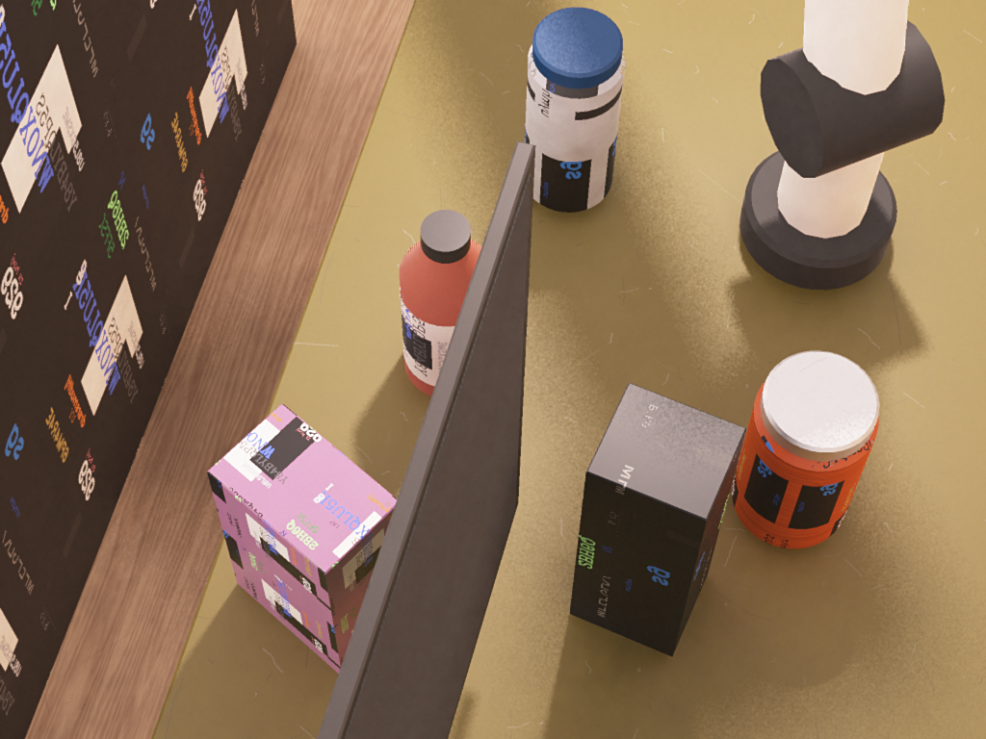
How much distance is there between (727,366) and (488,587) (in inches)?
11.75

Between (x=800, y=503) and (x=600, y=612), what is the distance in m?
0.136

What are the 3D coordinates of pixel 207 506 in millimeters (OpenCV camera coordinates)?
(-324, 155, 2136)

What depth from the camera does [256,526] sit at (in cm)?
103.7

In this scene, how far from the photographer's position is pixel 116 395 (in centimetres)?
204.6

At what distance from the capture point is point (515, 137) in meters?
1.339

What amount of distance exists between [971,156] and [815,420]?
1.151 ft

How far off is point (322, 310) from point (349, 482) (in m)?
0.259

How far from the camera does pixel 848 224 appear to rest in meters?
1.249

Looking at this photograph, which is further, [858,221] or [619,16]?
[619,16]

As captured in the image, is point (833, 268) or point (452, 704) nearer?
point (452, 704)

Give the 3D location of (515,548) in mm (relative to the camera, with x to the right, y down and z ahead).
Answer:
(14, 112, 1180)

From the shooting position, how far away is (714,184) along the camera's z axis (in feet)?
4.332

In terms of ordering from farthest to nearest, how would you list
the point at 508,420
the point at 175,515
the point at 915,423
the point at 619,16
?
the point at 175,515 > the point at 619,16 > the point at 915,423 > the point at 508,420

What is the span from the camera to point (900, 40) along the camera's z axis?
112.1 centimetres

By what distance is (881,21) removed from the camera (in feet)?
3.601

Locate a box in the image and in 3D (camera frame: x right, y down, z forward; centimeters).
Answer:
(301,528), at (-10.3, 8.6, 101.6)

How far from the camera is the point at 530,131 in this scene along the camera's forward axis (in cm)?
125.0
